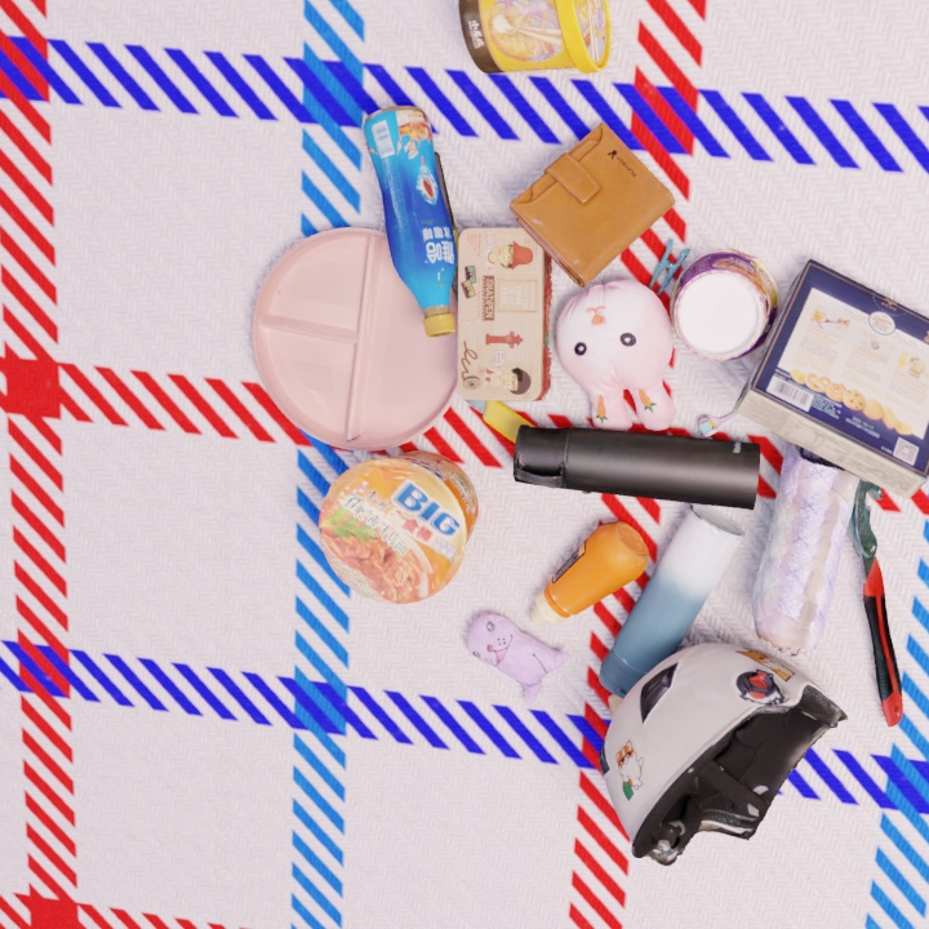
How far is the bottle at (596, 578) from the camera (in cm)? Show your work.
Opposite edges: (536, 623), (633, 527)
Actual size ≈ 14.3 cm
Apparent size = √((633 - 536)² + (623 - 527)²) = 136 px
Focal length ≈ 1180 px
Depth = focal length · actual size / apparent size = 1180 · 14.3 / 136 = 124.1 cm
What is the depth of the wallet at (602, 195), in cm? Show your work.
Opposite edges: (544, 250), (640, 159)
Actual size ≈ 12.6 cm
Apparent size = √((640 - 544)² + (250 - 159)²) = 132 px
Depth = focal length · actual size / apparent size = 1180 · 12.6 / 132 = 112.6 cm
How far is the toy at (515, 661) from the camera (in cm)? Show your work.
Opposite edges: (472, 616), (546, 676)
Actual size ≈ 10.3 cm
Apparent size = √((546 - 472)² + (676 - 616)²) = 95 px
Depth = focal length · actual size / apparent size = 1180 · 10.3 / 95 = 127.9 cm
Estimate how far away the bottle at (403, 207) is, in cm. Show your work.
Opposite edges: (393, 107), (442, 336)
Actual size ≈ 22.8 cm
Apparent size = √((442 - 393)² + (336 - 107)²) = 234 px
Depth = focal length · actual size / apparent size = 1180 · 22.8 / 234 = 115.0 cm
